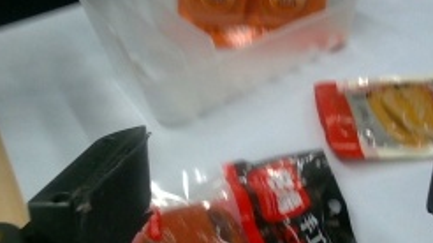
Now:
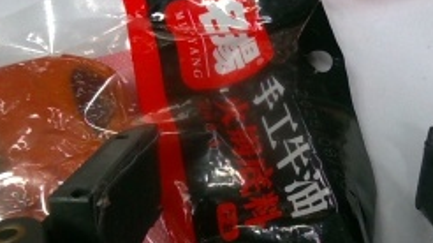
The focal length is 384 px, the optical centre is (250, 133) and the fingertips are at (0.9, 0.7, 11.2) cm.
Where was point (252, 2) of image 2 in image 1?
[295, 172]
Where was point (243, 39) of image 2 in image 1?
[292, 193]
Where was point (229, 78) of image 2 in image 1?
[287, 214]
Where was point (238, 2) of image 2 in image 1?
[288, 172]
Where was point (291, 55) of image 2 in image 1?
[318, 202]
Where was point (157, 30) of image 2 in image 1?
[246, 188]
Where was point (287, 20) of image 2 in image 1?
[315, 183]
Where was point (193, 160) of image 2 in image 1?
out of view
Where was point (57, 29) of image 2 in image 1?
[189, 186]
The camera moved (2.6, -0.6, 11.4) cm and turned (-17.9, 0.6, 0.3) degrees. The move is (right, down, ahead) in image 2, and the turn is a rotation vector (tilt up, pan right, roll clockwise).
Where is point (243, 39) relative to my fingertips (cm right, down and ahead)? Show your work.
Same point in image 1: (292, 193)
Lens distortion: small
Corrected for the turn = (292, 193) rotated by (17.9, -0.6, -0.3) degrees = (288, 72)
Shift in x = 288 − 243 = 45 px
Pixels from centre = 288 − 250 = 38 px
Depth = (focal length × move right − pixels from centre × move ahead) ÷ shift = (384 × 2.6 − 38 × 11.4) ÷ 45 = (998.4 − 433.2) ÷ 45 = 565.2 ÷ 45 = 12.6 cm
Right of the camera = (x − centre x) × depth ÷ focal length = (243 − 250) × 12.6 ÷ 384 = -0.2 cm
Down from the camera = (y − centre y) × depth ÷ focal length = (39 − 133) × 12.6 ÷ 384 = -3.1 cm
Offset = (right, down, depth) − fingertips = (-0.2, -3.1, 12.6) − (0.9, 0.7, 11.2) = (-1.1, -3.8, 1.4) cm
Would closing now pinch that exact spot? no
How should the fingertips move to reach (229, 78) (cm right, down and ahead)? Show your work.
Same point in image 1: (287, 214)
Lens distortion: small
Corrected for the turn = (287, 214) rotated by (17.9, -0.6, -0.3) degrees = (282, 93)
Shift in x = 282 − 229 = 53 px
Pixels from centre = 282 − 250 = 32 px
Depth = (focal length × move right − pixels from centre × move ahead) ÷ shift = (384 × 2.6 − 32 × 11.4) ÷ 53 = (998.4 − 364.8) ÷ 53 = 633.6 ÷ 53 = 12.0 cm
Right of the camera = (x − centre x) × depth ÷ focal length = (229 − 250) × 12.0 ÷ 384 = -0.7 cm
Down from the camera = (y − centre y) × depth ÷ focal length = (78 − 133) × 12.0 ÷ 384 = -1.7 cm
Offset = (right, down, depth) − fingertips = (-0.7, -1.7, 12.0) − (0.9, 0.7, 11.2) = (-1.6, -2.4, 0.8) cm
Would closing now pinch that exact spot? no
